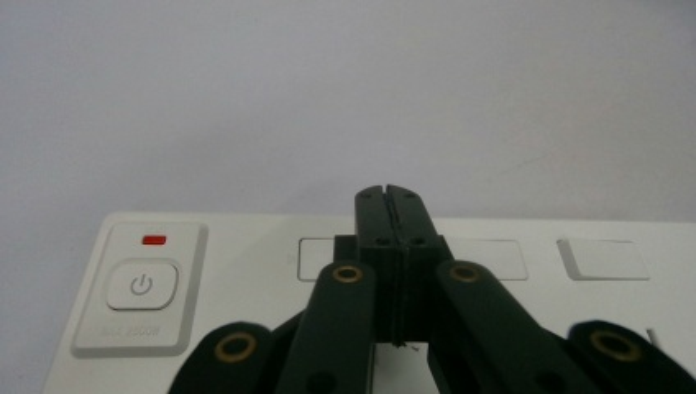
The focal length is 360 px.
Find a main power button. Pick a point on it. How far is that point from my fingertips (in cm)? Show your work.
Where the fingertips would meet: pixel (378, 220), depth ≈ 11.4 cm
Main power button: pixel (141, 291), depth ≈ 9.8 cm
Ahead = object depth - fingertip depth = 9.8 - 11.4 = -1.6 cm
Right of the fingertips ≈ -6.7 cm
Down from the fingertips ≈ 1.9 cm
Straight-line distance = √(ahead² + right² + down²) = √((-1.6)² + (-6.7)² + 1.9²) = 7.1 cm
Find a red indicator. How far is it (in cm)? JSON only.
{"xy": [151, 240], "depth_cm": 10.6}
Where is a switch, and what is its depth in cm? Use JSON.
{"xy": [598, 260], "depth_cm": 11.8}
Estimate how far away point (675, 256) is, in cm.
12.4
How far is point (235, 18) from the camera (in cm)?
20.2
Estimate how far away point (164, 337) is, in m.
0.094
